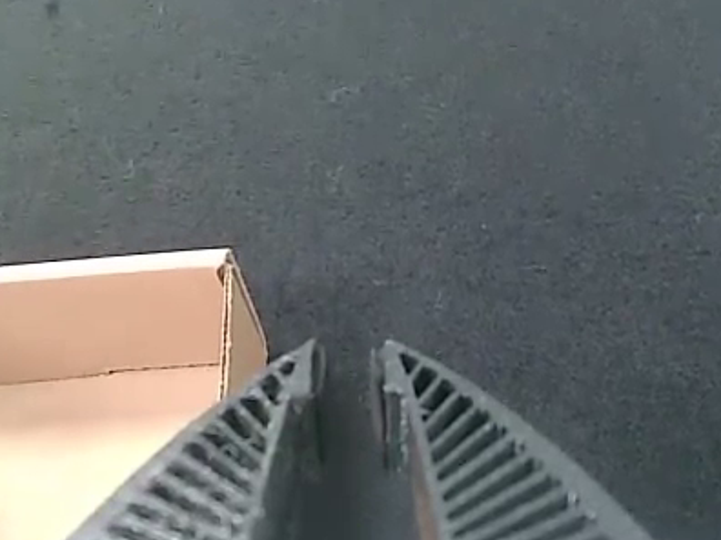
The camera's distance to the surface at (696, 286) comes out to 26.0cm.
Looking at the surface at (467, 44) and the surface at (368, 217), the one further back is the surface at (467, 44).
The box floor at (35, 442) sits 25.5cm from the camera.
The box floor at (35, 442) and the surface at (446, 51) sit about 21.5cm from each other.
As the crow flies, the surface at (467, 44) to the surface at (368, 217) is 10.0cm.
The front-to-back separation from the surface at (221, 537) back to the surface at (446, 51) is 24.3cm.
Of the surface at (152, 48) and the surface at (199, 510), nearest the camera position is the surface at (199, 510).
The surface at (696, 286) and the surface at (221, 537) sit about 20.4cm from each other.
